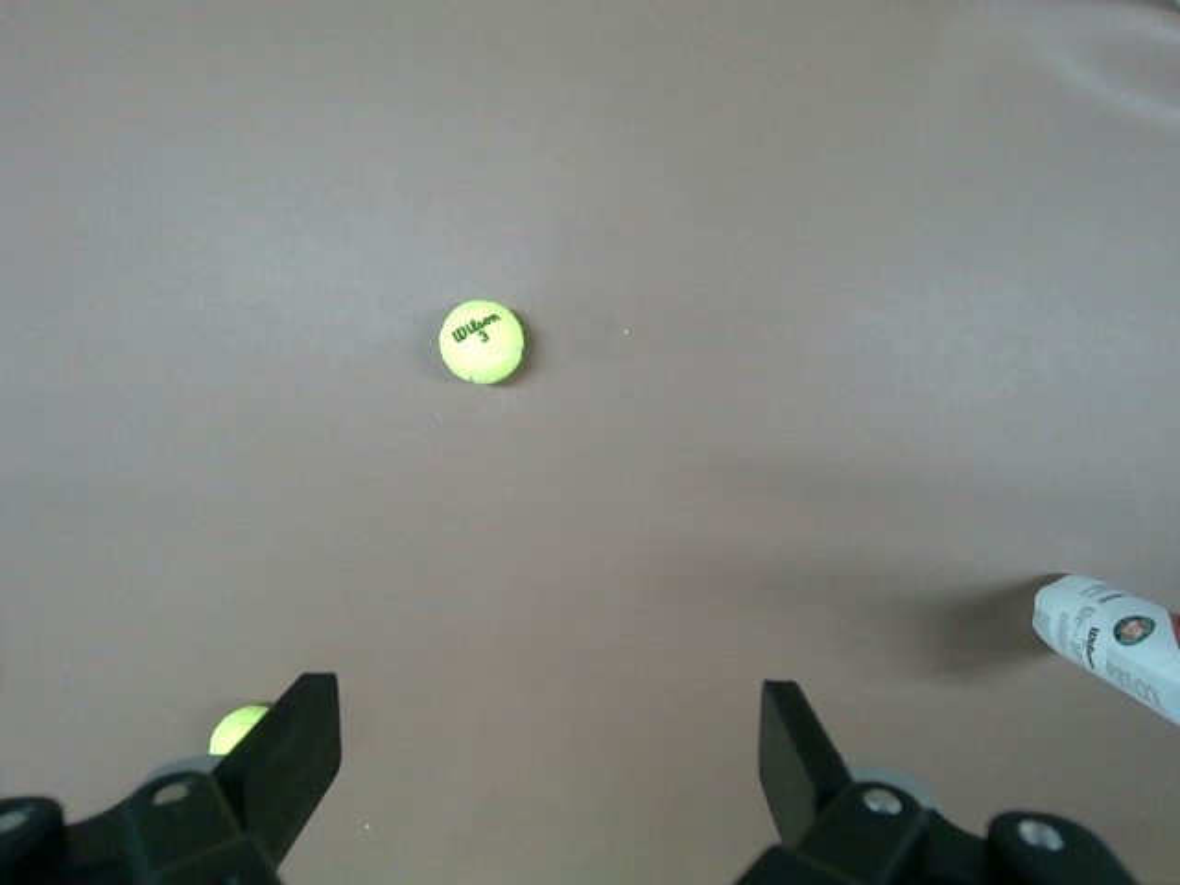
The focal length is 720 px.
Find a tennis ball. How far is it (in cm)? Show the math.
Position in the image: (482, 340)
Opposite edges: (439, 342), (522, 342)
Apparent span = 522 − 439 = 83 px
True span ≈ 6.7 cm
Depth = focal length × true span / apparent span = 720 × 6.7 / 83 = 58.1 cm
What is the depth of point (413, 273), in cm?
62.4
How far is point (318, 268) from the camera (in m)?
0.62
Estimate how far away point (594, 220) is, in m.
0.62
